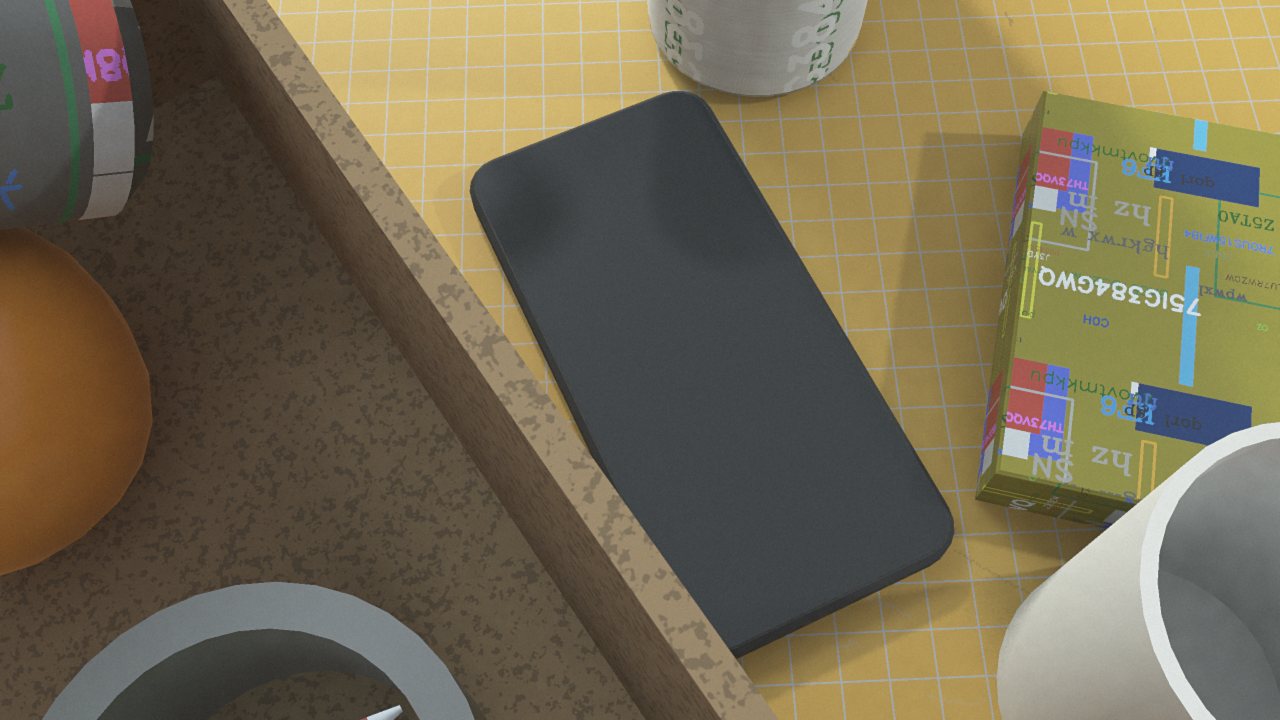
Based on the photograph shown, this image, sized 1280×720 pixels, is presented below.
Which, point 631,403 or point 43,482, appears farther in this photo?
point 631,403

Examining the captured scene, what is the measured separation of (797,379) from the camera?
31.8 cm

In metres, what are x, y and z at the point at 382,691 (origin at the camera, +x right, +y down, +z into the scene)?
(-0.062, 0.080, 0.291)

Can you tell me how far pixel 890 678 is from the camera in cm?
29.4

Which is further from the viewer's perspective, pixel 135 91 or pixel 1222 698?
pixel 1222 698

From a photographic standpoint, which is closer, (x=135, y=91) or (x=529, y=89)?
(x=135, y=91)

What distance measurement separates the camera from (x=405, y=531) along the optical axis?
307 mm

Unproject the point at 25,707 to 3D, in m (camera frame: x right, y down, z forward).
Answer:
(-0.147, 0.083, 0.290)

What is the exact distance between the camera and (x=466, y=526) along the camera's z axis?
30.8 cm

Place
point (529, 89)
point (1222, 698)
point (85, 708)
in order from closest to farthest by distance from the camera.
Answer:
point (85, 708) < point (1222, 698) < point (529, 89)

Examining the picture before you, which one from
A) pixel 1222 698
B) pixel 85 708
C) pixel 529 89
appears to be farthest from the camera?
pixel 529 89

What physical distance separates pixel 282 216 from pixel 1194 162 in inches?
9.97

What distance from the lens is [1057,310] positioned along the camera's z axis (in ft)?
1.018

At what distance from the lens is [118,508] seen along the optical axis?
310 millimetres

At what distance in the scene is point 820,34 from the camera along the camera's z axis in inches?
13.42

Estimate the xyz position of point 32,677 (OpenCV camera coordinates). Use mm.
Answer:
(-147, 77, 293)

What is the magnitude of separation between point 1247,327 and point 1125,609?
127 millimetres

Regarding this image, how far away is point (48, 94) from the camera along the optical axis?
233 mm

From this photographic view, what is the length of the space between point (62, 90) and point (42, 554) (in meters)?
0.106

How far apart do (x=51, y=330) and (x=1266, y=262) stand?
29.4 centimetres

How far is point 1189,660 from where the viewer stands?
292 millimetres

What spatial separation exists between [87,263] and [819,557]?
0.217 meters

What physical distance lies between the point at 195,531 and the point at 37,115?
0.117 meters
